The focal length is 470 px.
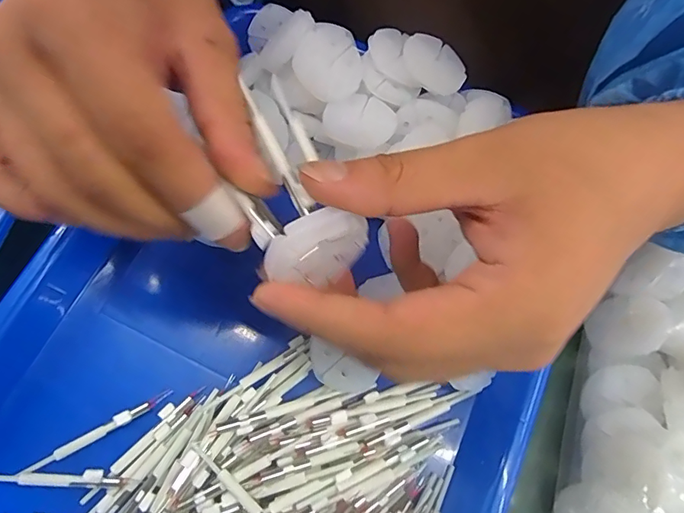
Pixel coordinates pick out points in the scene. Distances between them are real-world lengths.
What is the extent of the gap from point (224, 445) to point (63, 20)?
18.0 centimetres

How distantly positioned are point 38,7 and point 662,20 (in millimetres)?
217

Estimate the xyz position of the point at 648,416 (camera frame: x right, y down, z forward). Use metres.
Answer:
(0.143, 0.075, 0.230)

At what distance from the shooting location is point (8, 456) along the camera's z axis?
0.209 metres

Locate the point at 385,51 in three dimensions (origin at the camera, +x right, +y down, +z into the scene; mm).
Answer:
(23, -113, 259)

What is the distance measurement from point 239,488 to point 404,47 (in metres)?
0.238

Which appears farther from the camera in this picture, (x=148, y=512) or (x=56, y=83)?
(x=148, y=512)

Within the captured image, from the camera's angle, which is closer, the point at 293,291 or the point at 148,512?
the point at 293,291

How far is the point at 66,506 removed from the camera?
205 mm

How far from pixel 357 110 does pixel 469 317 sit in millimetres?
154

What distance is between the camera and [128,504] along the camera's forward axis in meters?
0.205

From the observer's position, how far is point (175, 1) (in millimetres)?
155

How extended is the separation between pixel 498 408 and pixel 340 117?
0.167m

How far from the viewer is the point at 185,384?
23.3 cm

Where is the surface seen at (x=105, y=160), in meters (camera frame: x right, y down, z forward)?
(-0.074, -0.030, 0.141)

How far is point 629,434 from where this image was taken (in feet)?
0.743

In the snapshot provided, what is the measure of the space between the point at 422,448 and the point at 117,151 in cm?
17.9

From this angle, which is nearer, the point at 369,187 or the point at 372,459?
the point at 369,187

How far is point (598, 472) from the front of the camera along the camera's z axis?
222 millimetres

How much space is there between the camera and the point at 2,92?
0.147 metres

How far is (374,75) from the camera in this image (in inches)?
10.13
